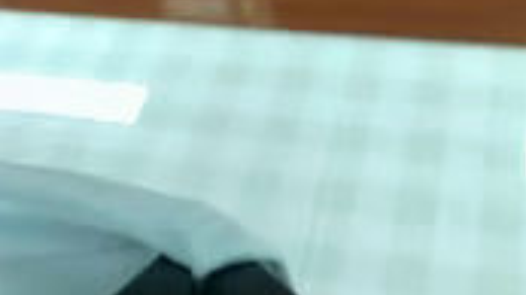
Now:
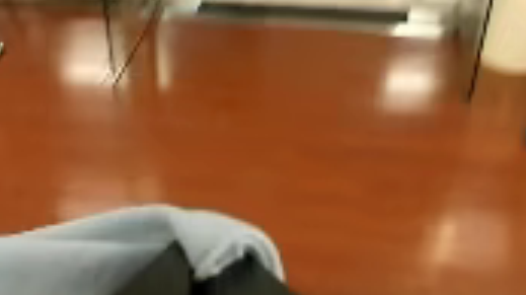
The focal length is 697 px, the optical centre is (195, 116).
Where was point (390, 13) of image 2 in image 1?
out of view
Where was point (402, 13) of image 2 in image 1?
out of view
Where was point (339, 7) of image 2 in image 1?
out of view
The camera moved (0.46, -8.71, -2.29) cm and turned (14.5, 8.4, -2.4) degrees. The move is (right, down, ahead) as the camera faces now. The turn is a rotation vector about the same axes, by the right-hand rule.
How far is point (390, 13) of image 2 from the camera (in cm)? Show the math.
In image 1: out of view, so can't triangulate
Estimated depth ≈ 209.5 cm
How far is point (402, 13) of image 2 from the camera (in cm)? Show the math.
In image 1: out of view, so can't triangulate
Estimated depth ≈ 209.0 cm
